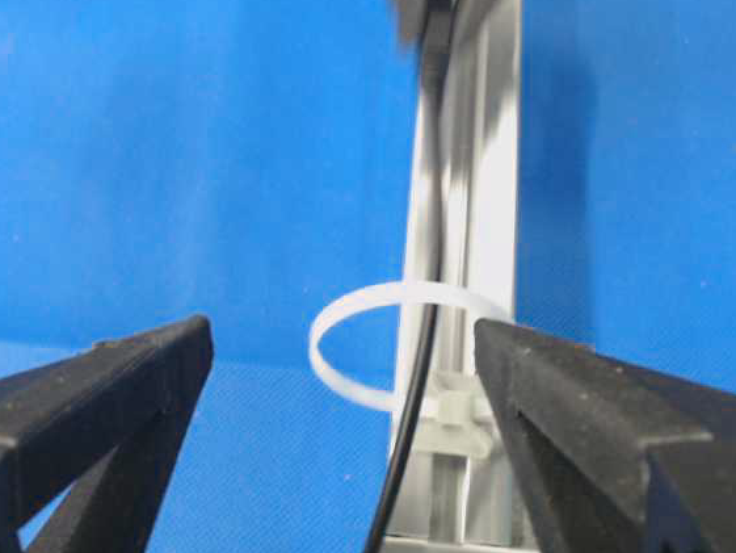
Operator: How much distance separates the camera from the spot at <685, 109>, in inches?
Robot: 11.3 in
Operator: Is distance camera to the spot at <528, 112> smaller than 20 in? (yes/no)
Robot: yes
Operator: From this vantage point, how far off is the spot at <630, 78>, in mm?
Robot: 293 mm
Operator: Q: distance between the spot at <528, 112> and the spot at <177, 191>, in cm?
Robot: 11.9 cm
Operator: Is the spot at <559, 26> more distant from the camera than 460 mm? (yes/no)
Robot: no
